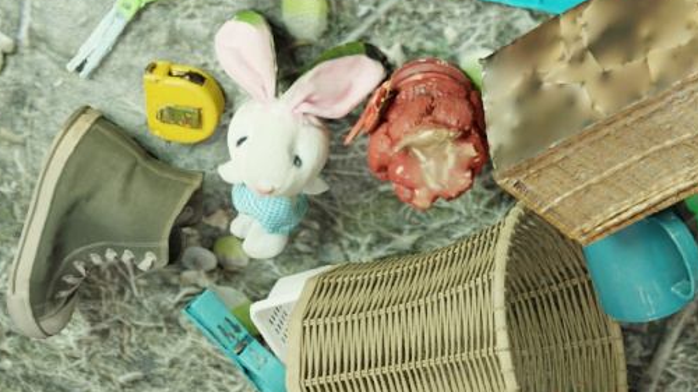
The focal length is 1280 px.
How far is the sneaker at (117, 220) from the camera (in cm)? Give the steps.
Edges: (122, 129), (35, 338)
Real size across the view: about 18.7 cm
Size in pixels = sqrt((122 - 35)^2 + (338 - 129)^2) = 226 px
Depth = focal length * real size / size in pixels = 1280 * 18.7 / 226 = 105.9 cm
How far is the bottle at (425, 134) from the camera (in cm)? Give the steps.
Edges: (375, 89), (472, 186)
Real size across the view: about 9.9 cm
Size in pixels = sqrt((472 - 375)^2 + (186 - 89)^2) = 137 px
Depth = focal length * real size / size in pixels = 1280 * 9.9 / 137 = 92.5 cm
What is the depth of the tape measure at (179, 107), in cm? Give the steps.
Edges: (184, 65), (184, 143)
Real size across the view: about 6.1 cm
Size in pixels = 143 - 65 = 78 px
Depth = focal length * real size / size in pixels = 1280 * 6.1 / 78 = 100.1 cm
